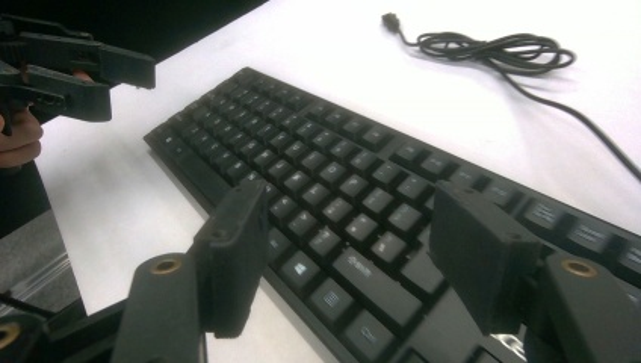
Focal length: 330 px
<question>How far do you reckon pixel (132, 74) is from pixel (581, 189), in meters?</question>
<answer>0.317 m</answer>
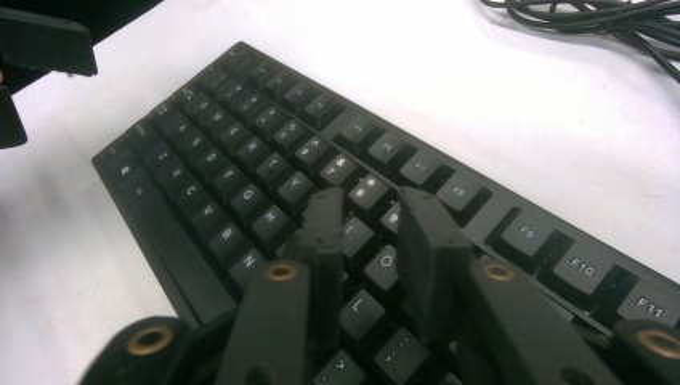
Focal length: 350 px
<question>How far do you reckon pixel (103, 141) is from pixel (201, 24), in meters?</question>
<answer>0.140 m</answer>
